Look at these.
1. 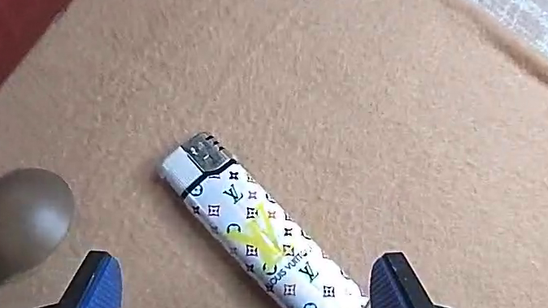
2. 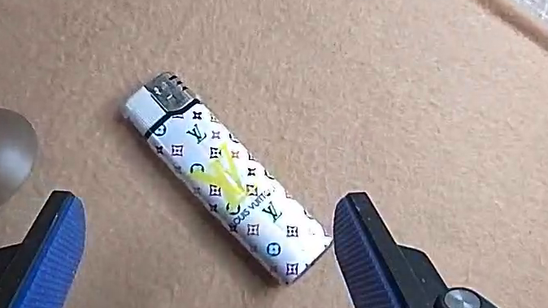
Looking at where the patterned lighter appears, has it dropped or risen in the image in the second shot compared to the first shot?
risen
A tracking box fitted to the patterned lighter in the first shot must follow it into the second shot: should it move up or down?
up
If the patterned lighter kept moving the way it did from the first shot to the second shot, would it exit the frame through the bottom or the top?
the top
